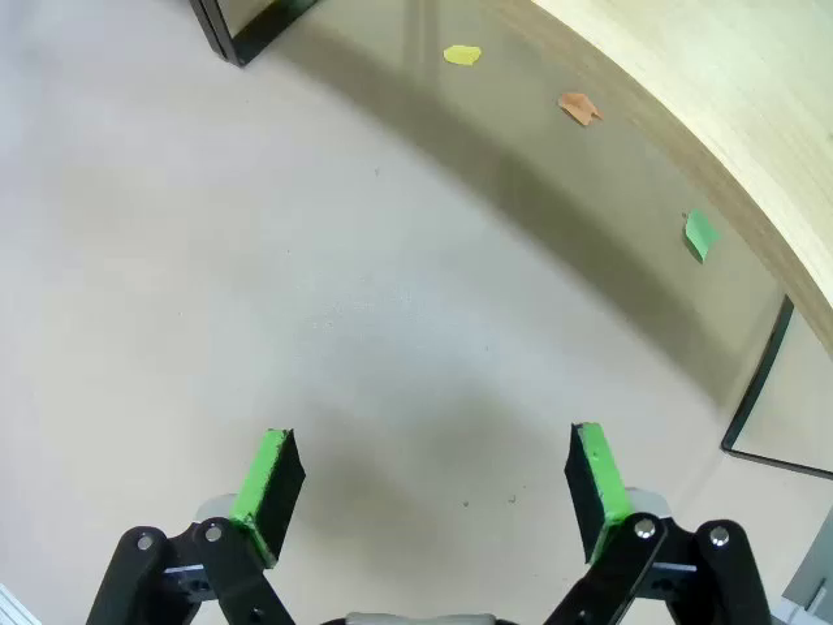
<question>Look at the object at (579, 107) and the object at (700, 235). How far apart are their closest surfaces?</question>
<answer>About 0.08 meters.</answer>
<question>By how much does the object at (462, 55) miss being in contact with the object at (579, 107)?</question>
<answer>About 0.06 meters.</answer>
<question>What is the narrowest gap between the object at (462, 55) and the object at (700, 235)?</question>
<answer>About 0.17 meters.</answer>
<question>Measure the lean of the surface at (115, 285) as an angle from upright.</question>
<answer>About 90 degrees.</answer>
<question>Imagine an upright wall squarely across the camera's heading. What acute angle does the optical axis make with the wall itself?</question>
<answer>About 7 degrees.</answer>
